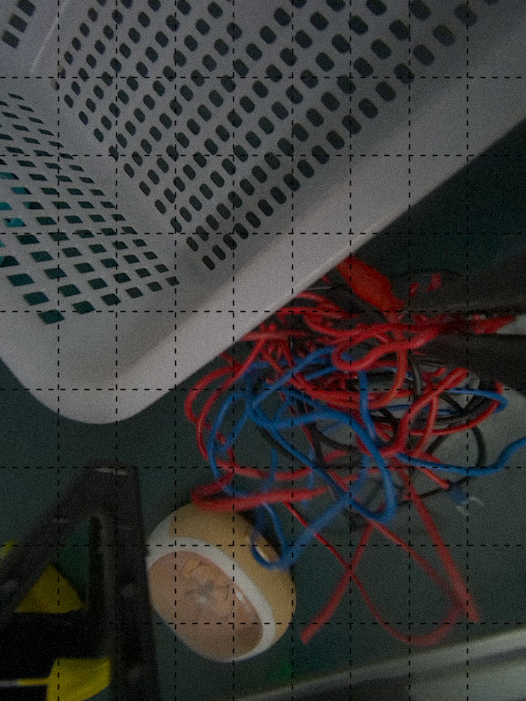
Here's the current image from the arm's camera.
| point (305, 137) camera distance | 6.0 inches |
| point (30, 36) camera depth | 6.6 inches |
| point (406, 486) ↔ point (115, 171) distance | 10.3 inches |
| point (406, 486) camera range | 7.3 inches |
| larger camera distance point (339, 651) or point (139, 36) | point (339, 651) |
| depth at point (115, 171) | 7.2 inches |
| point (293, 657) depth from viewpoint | 10.3 inches |
